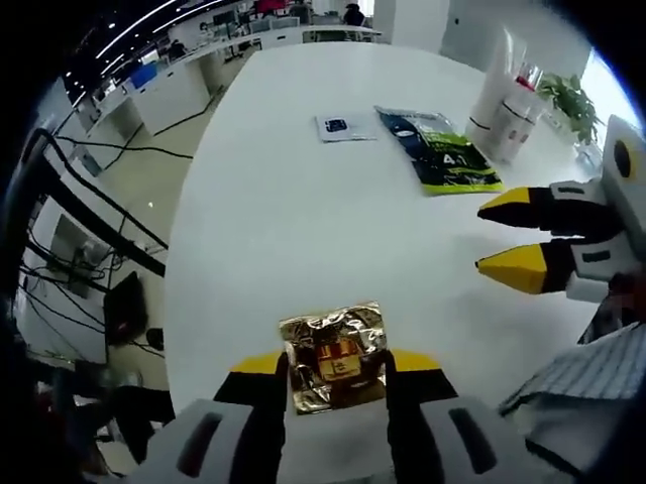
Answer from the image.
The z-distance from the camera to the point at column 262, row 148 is 0.173 metres.
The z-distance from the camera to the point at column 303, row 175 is 0.161 metres.
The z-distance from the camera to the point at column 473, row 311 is 0.126 metres.
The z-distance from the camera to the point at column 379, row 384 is 0.110 metres.
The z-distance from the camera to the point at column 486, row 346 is 0.117 metres.
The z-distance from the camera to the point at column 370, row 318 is 0.124 metres.
